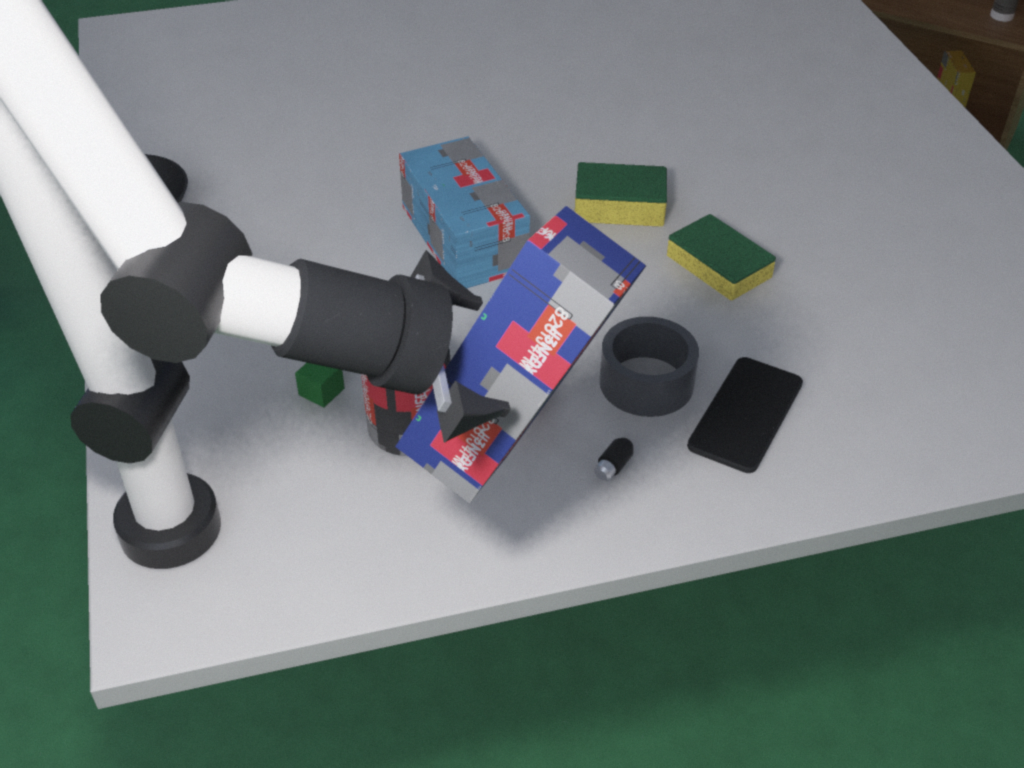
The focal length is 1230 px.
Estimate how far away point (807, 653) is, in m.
1.803
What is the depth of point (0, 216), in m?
2.553
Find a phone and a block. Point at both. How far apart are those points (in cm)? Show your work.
Phone: at (745, 415), depth ≈ 121.0 cm
Block: at (319, 383), depth ≈ 120.4 cm
Gap in the image plane ≈ 42.0 cm
Depth gap = 121.0 - 120.4 = 0.6 cm
Straight-line distance = √(gap in the image plane² + depth gap²) = √(42.0² + 0.6²) = 42.0 cm
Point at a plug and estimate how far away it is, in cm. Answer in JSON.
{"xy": [614, 458], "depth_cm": 114.9}
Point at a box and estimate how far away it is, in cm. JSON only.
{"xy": [524, 345], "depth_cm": 82.8}
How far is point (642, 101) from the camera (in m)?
1.637
